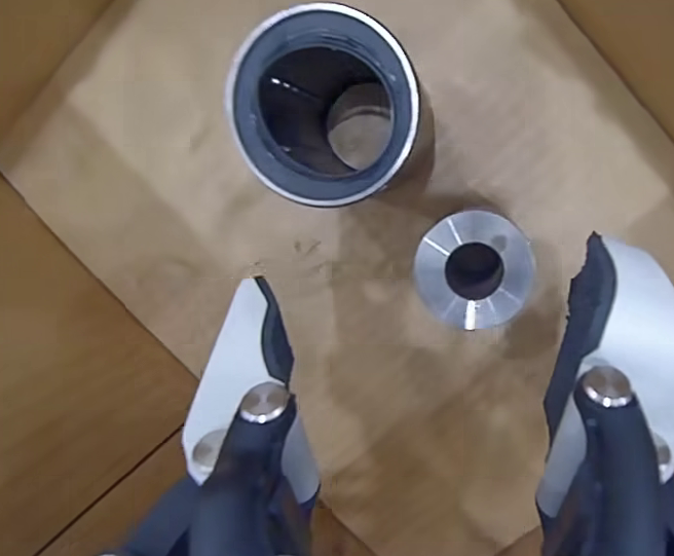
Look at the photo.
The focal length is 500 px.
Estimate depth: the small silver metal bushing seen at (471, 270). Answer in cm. 14.9 centimeters
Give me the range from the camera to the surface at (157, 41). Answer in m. 0.208 meters
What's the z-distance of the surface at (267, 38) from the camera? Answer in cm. 12.9 centimeters
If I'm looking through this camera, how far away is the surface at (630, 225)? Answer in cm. 17.2 centimeters
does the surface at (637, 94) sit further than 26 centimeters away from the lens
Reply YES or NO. NO
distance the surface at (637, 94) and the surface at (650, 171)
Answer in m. 0.029 meters
